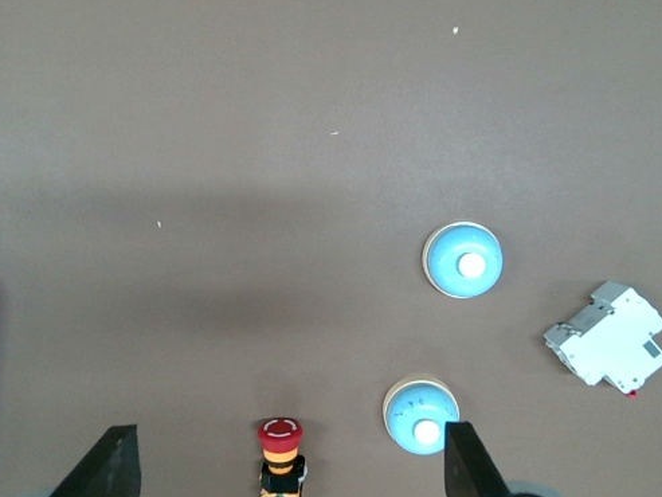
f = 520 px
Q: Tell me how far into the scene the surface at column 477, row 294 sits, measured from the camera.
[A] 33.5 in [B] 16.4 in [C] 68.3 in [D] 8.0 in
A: [B] 16.4 in
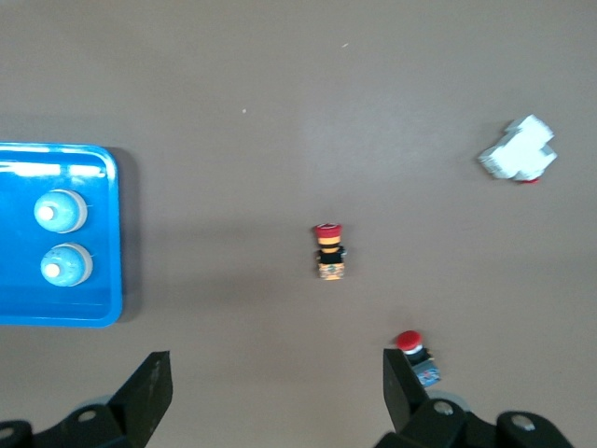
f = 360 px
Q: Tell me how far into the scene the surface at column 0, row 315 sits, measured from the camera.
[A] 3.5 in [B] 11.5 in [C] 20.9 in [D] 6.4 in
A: [C] 20.9 in
